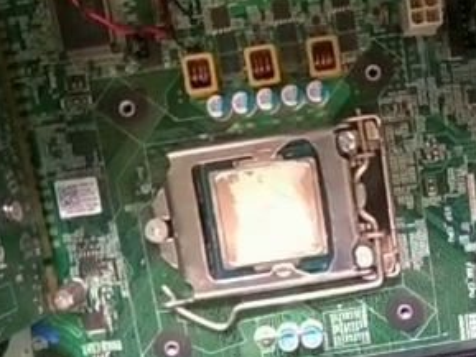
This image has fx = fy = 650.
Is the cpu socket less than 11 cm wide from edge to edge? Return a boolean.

True

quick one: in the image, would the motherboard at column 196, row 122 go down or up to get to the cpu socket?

down

